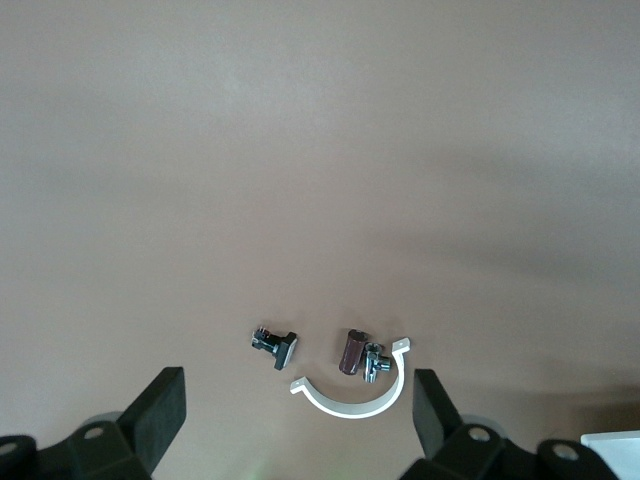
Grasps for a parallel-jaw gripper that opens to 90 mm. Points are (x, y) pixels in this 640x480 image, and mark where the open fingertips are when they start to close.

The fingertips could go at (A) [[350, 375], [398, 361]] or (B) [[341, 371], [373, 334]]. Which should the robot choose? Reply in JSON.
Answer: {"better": "B", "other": "blocked"}

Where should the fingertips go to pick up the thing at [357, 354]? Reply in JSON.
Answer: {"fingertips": [[361, 381], [366, 330]]}

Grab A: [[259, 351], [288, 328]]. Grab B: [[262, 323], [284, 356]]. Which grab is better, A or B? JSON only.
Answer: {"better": "A", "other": "finger_hits_object"}

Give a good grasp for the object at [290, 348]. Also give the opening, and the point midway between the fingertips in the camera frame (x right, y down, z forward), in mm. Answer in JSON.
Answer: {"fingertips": [[250, 345], [299, 347]], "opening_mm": 77, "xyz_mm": [-74, 156, 591]}

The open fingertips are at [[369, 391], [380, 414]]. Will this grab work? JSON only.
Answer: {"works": true}

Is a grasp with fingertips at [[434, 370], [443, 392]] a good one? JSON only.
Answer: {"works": false, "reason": "misses"}

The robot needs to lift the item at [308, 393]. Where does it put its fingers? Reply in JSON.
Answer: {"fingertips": [[373, 385], [385, 415]]}

